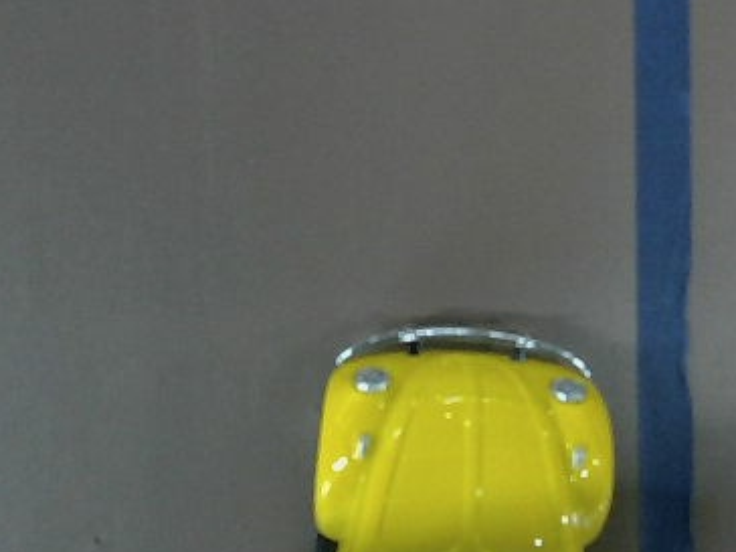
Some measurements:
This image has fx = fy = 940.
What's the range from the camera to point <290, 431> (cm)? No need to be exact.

17 centimeters

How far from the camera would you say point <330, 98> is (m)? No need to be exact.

0.17 meters

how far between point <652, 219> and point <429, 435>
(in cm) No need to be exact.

6 centimeters

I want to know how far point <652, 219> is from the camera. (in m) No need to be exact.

0.17 meters

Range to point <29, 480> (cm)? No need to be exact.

17 centimeters

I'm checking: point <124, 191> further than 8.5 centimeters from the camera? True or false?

True

